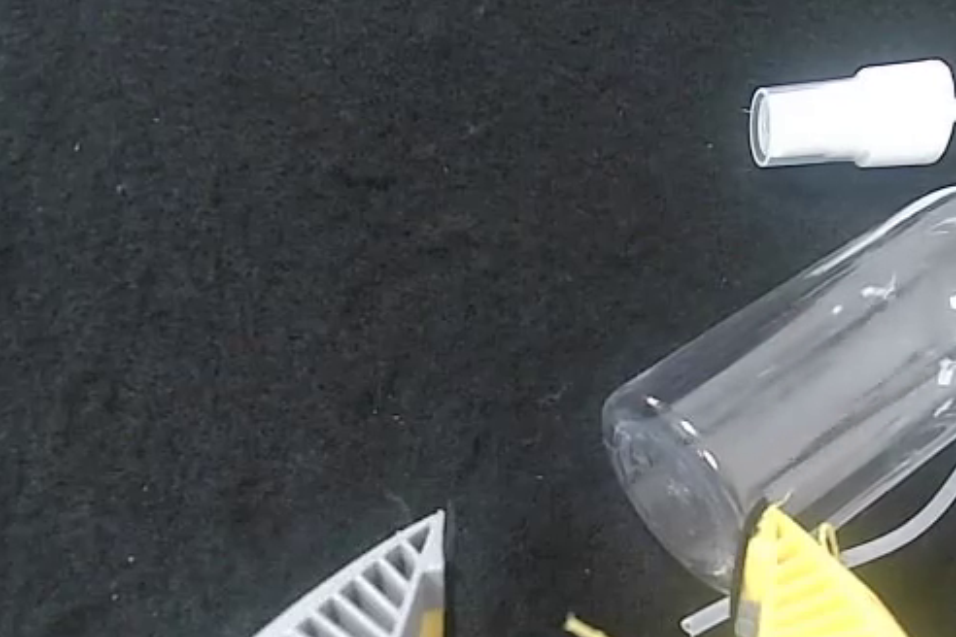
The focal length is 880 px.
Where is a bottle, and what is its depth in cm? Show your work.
Pixel: (815, 399)
Edges: (815, 266), (932, 454)
Apparent size = √((932 - 815)² + (454 - 266)²) = 221 px
True size ≈ 3.9 cm
Distance = focal length · true size / apparent size = 880 · 3.9 / 221 = 15.5 cm
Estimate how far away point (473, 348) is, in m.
0.185
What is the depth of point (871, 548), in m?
0.171
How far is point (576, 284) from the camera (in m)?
0.194
